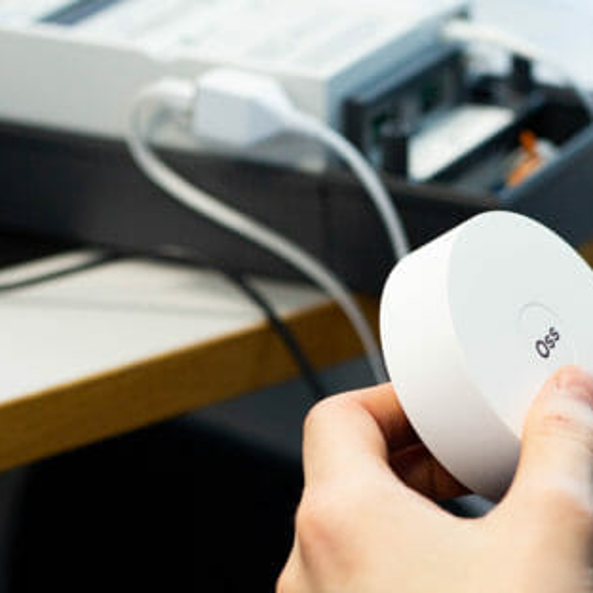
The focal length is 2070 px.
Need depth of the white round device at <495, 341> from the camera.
74.4 cm
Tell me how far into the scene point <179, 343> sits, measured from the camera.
94.6 cm
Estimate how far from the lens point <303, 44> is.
100.1 cm
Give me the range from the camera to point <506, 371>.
74.0 cm
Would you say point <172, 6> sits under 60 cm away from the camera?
No
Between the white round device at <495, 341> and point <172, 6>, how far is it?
38.4 cm
